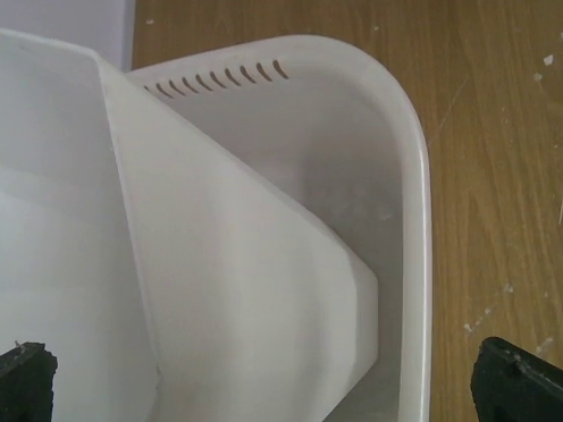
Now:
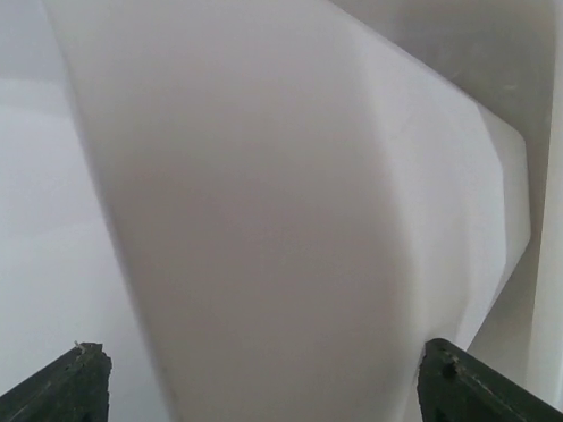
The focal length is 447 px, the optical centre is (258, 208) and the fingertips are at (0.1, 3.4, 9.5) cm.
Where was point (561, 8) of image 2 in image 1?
[401, 158]
